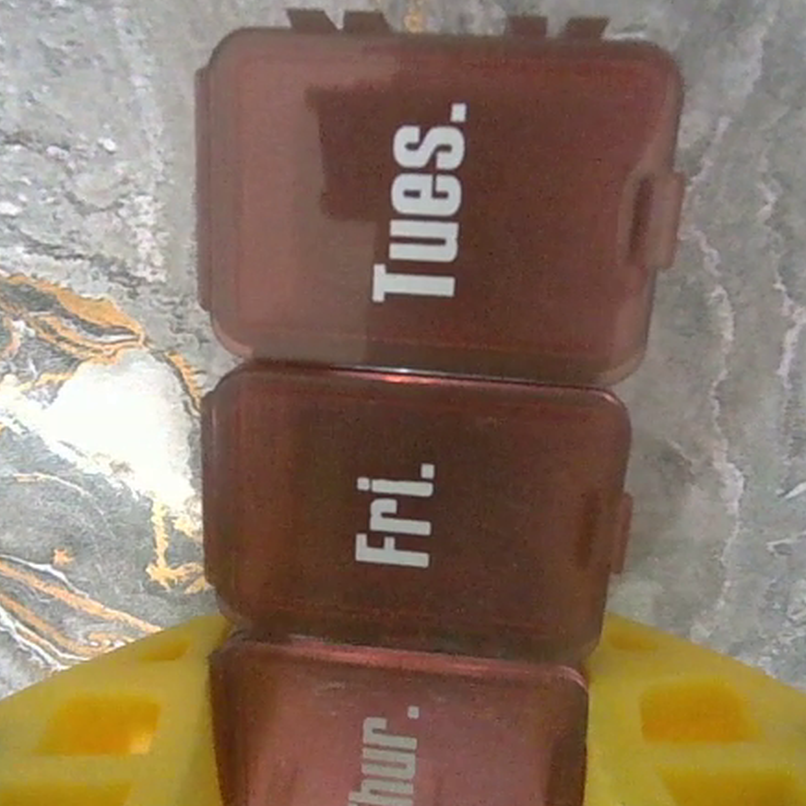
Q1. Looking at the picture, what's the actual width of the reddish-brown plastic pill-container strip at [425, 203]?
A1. approximately 2.8 centimetres

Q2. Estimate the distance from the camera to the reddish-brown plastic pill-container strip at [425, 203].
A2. approximately 6.0 centimetres

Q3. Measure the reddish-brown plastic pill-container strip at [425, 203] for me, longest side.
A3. approximately 4.1 centimetres

